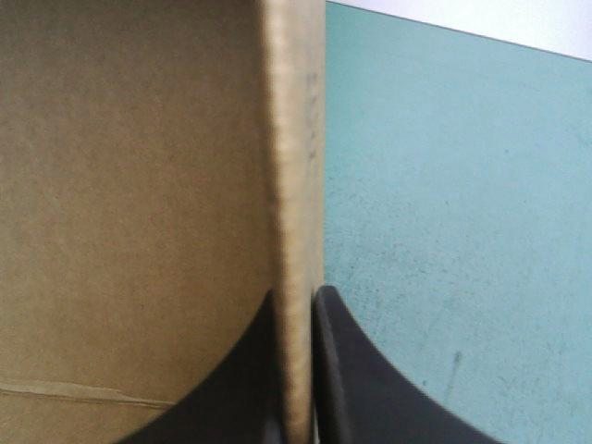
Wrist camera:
Question: Guess how far point (388, 215) is from the lens.
Answer: The photo places point (388, 215) at a depth of 46.5 cm.

Question: Guess how far point (156, 149) is from the lens.
Answer: The photo places point (156, 149) at a depth of 15.3 cm.

Question: Guess how far point (224, 141) is from the lens.
Answer: The photo places point (224, 141) at a depth of 15.0 cm.

Question: Guess how far point (356, 369) is from the lens.
Answer: The photo places point (356, 369) at a depth of 8.1 cm.

Question: Guess how far point (409, 350) is from the lens.
Answer: The photo places point (409, 350) at a depth of 41.5 cm.

